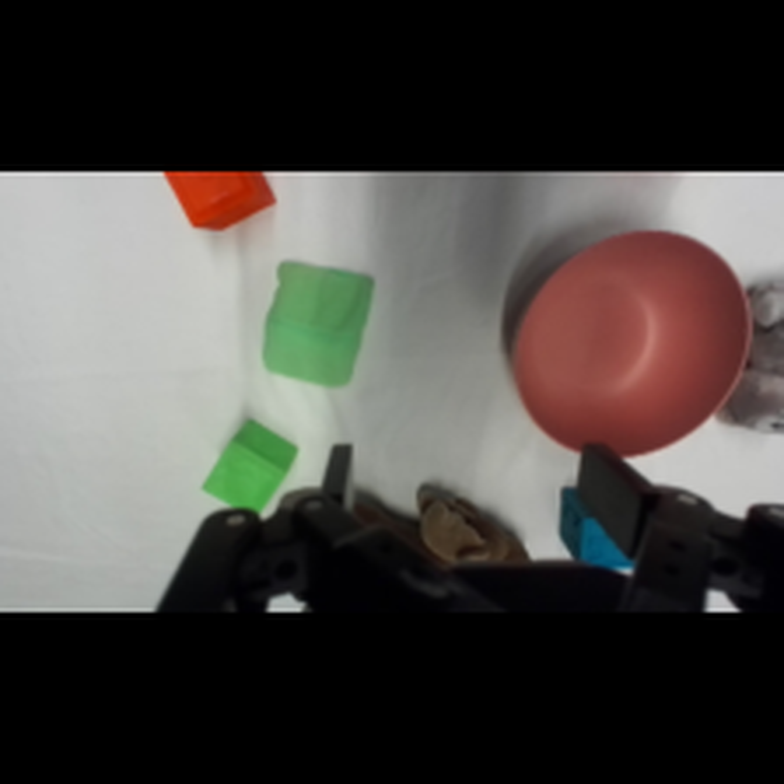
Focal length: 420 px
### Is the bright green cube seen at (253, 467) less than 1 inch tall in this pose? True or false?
False.

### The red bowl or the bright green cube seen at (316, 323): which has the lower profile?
The bright green cube is less tall.

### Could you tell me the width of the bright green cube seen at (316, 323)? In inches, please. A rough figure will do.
Approximately 3 inches.

